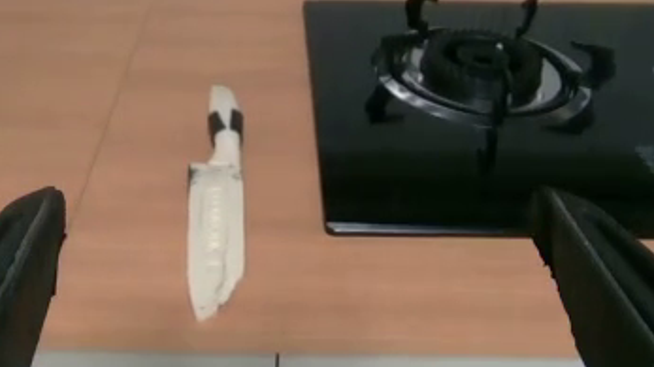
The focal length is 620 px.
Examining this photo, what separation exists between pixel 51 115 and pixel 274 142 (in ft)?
0.712

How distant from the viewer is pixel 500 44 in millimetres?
696

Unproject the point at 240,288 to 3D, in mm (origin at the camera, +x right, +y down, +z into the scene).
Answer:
(-61, 73, 418)

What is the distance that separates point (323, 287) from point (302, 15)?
45.4cm

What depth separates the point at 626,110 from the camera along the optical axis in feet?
2.115

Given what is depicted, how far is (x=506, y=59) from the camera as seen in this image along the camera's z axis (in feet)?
2.200

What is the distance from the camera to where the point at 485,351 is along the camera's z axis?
0.416 meters

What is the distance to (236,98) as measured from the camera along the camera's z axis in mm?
611

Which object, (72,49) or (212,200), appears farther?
(72,49)

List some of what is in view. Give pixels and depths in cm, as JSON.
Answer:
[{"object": "knife", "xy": [219, 206], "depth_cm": 46.0}]

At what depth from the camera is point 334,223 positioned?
0.473m

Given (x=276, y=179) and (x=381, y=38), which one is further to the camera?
(x=381, y=38)

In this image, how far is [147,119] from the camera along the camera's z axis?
571 millimetres

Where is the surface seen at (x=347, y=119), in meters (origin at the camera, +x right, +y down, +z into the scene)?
(0.018, -0.060, 0.589)

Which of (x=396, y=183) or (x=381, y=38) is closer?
(x=396, y=183)

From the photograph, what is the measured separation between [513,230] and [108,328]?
30.9 centimetres

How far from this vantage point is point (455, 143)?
1.879ft

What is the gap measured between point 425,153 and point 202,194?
20.5 cm
